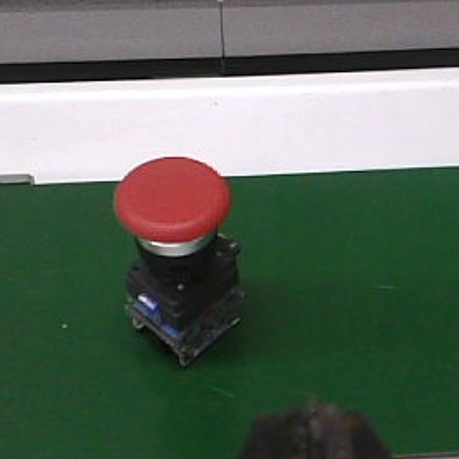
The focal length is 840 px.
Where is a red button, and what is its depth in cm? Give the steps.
Pixel: (173, 201)
Edge pixels: (116, 200), (230, 200)
Apparent size = 230 - 116 = 114 px
Physical size ≈ 3.7 cm
Depth = focal length * physical size / apparent size = 840 * 3.7 / 114 = 27.3 cm
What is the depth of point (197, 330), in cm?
31.4
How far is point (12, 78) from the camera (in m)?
0.537
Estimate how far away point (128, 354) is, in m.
0.326
